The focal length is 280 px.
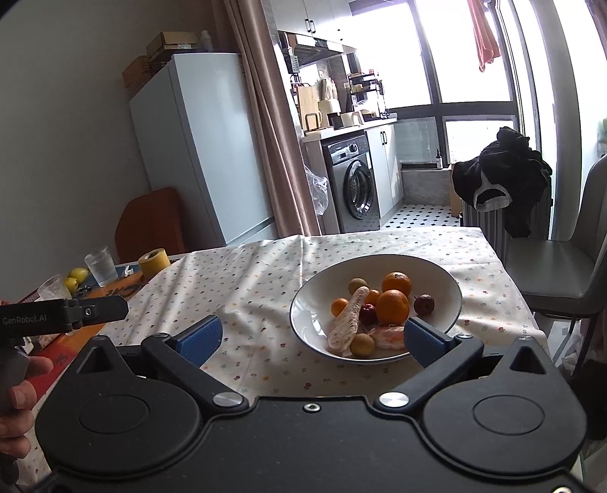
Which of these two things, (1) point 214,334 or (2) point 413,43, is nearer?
(1) point 214,334

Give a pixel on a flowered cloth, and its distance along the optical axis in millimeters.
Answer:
(242, 280), 491 millimeters

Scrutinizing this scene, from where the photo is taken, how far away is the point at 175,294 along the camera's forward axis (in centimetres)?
49.1

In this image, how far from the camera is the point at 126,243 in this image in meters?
1.172

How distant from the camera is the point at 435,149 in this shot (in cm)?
247.9

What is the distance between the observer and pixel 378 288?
0.387 meters

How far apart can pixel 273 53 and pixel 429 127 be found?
1852mm

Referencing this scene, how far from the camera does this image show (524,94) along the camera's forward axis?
1.482 meters

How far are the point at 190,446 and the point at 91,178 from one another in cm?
152.2

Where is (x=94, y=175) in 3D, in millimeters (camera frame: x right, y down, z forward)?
(-1082, -371, 1061)

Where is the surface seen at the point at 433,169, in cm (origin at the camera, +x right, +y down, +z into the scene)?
(117.0, -77.6, 247.9)

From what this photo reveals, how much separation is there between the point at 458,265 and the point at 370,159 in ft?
6.219

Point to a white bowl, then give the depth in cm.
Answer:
(448, 292), 30.9 cm

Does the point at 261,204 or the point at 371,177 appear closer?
the point at 261,204

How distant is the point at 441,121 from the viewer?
2.284 meters

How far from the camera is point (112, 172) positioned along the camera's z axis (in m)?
1.144

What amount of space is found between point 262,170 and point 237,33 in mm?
732

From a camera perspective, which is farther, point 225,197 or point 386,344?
point 225,197

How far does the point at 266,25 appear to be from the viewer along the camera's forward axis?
1.083 m
